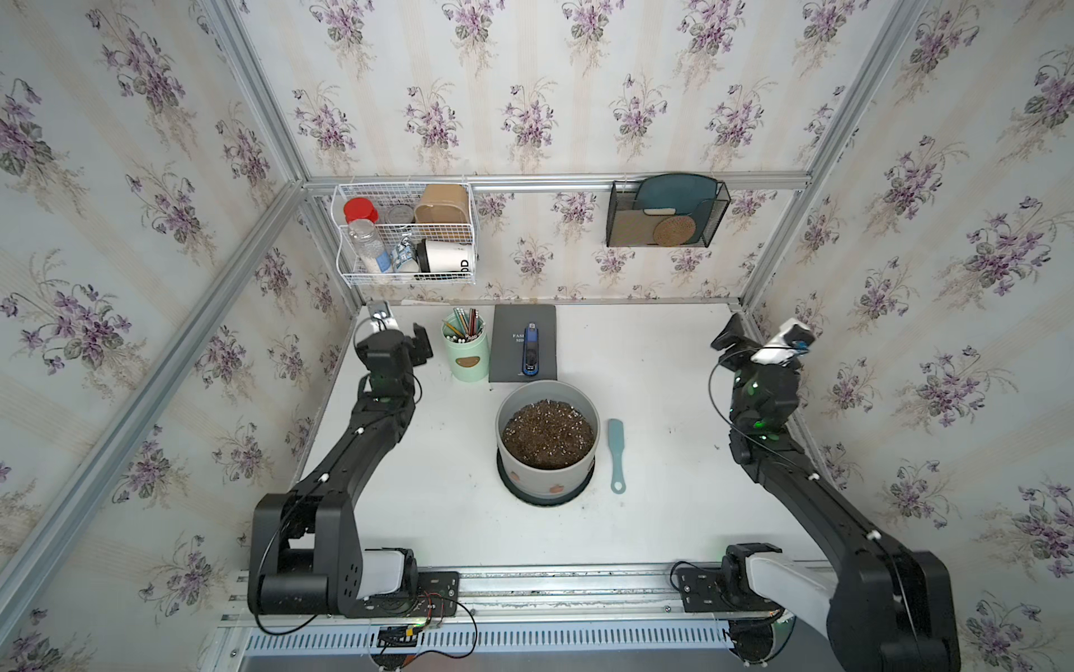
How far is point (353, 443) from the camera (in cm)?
53.8
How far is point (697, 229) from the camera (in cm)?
99.5
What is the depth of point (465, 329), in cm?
100.8
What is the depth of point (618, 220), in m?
0.95
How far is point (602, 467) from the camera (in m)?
0.90
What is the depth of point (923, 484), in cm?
73.8
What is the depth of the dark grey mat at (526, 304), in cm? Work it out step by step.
Physical size ≈ 17.6 cm
Edge pixels: (496, 304), (557, 305)
Size in pixels = √((557 − 496)² + (305 − 304)²) = 61 px
Focal length ≈ 410 px
Depth = focal length × physical size / size in pixels = 410 × 17.6 / 61 = 118.3 cm
